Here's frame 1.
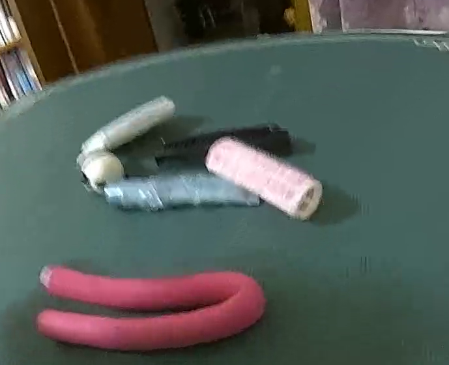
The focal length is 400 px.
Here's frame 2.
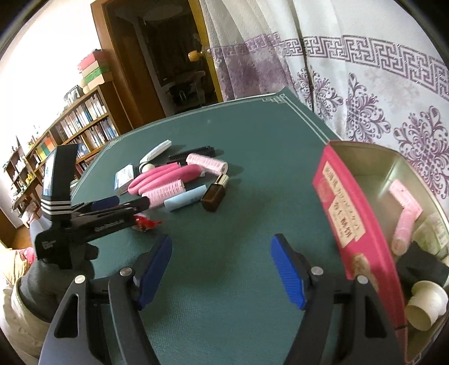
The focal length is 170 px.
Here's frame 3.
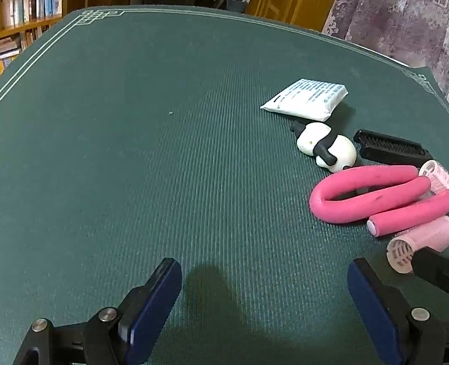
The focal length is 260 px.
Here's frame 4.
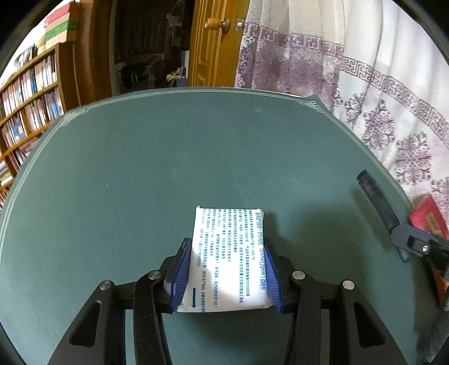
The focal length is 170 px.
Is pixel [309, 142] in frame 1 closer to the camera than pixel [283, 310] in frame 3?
Nope.
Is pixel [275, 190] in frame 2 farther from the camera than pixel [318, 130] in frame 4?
Nope.
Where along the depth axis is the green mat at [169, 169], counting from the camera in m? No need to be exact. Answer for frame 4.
0.18
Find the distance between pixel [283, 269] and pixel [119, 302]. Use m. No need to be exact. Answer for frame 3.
0.09
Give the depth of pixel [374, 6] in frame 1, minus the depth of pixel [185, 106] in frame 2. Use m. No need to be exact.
-2.44
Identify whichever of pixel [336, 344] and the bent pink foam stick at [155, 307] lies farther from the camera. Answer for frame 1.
bent pink foam stick at [155, 307]
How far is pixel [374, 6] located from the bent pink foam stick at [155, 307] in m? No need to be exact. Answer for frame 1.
0.61
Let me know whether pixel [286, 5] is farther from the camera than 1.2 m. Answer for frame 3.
Nope.
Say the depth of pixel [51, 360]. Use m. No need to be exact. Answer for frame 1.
0.18
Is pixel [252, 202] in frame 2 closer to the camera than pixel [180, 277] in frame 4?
Nope.
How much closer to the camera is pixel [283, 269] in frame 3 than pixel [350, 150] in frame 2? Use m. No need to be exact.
0.04
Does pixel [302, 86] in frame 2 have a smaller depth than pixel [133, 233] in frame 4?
Nope.
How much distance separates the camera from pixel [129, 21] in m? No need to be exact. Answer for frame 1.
2.02
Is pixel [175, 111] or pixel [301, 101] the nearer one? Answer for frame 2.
pixel [301, 101]
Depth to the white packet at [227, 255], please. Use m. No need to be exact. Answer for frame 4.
0.10
